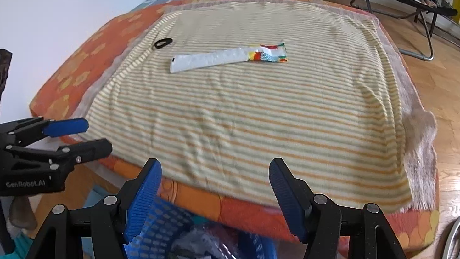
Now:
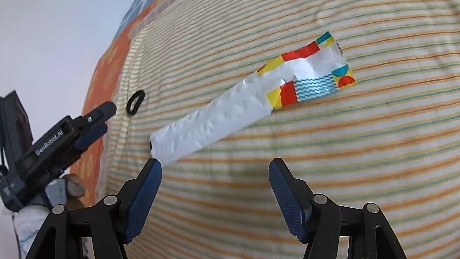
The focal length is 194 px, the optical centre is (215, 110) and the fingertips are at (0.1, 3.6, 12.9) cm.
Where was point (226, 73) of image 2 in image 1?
[231, 45]
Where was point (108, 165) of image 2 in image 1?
[122, 68]
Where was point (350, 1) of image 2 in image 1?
[302, 40]
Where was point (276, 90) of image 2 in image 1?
[253, 52]
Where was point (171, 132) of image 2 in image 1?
[191, 56]
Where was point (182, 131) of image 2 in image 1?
[199, 56]
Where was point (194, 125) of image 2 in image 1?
[208, 55]
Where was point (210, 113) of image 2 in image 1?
[219, 53]
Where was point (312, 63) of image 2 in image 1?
[272, 51]
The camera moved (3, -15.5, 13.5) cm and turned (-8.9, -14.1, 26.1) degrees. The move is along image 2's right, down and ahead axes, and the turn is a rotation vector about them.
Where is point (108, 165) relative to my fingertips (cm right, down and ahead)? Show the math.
Match in image 1: (122, 68)
Lens distortion: too large to triangulate
Estimated depth ≈ 27.4 cm
Right of the camera ≈ -17.5 cm
Down from the camera ≈ 9.0 cm
From the fingertips = (right, down, depth) - fingertips = (-17.5, 9.0, 27.4) - (0.1, 3.6, 12.9) = (-17.6, 5.4, 14.5) cm
Would closing now pinch that exact spot? no
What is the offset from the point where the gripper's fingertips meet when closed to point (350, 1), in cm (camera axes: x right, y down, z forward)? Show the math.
Match in image 1: (302, 40)
Lens distortion: significant, but it mostly cancels in the depth
Corrected for the turn = (302, 40) rotated by (8.9, 14.1, -26.1) degrees = (318, -61)
Shift in y = -61 - 1 = -62 px
Pixels from centre = -61 - 110 = -171 px
Depth = (focal length × move down - pixels from centre × move ahead) / shift = (194 × (-15.5) - (-171) × 13.5) / (-62) = (-3007 - (-2308.5)) / (-62) = -698.5 / (-62) = 11.3 cm
Right of the camera ≈ 11.2 cm
Down from the camera ≈ -9.1 cm
From the fingertips = (right, down, depth) - fingertips = (11.2, -9.1, 11.3) - (0.1, 3.6, 12.9) = (11.1, -12.7, -1.6) cm
Would closing now pinch that exact spot? no
